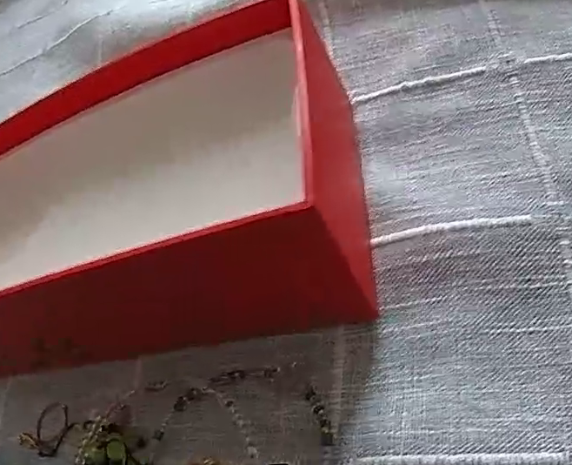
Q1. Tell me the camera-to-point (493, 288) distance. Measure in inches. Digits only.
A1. 5.8

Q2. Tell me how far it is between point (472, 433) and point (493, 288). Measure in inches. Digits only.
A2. 1.7

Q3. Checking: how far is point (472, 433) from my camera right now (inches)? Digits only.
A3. 5.0

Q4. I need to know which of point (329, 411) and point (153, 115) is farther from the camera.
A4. point (153, 115)

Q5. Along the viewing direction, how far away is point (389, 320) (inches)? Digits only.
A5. 6.1

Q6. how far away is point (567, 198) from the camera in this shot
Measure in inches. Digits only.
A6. 6.0

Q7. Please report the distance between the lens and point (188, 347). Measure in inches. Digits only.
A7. 6.8

